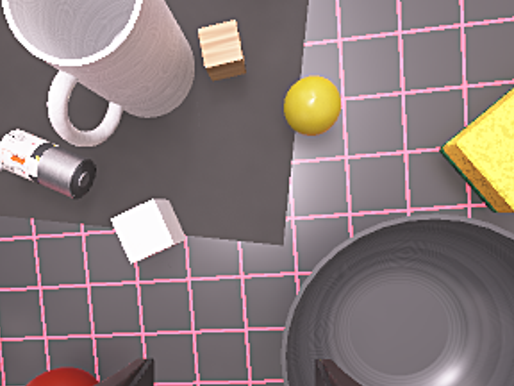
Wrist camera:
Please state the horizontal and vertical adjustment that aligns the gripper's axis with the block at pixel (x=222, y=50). Left 1.5 centimetres, up 17.8 centimetres.
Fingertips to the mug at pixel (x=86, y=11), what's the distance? 25.0 centimetres.
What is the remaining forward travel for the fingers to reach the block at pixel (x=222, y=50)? 11.7 centimetres.
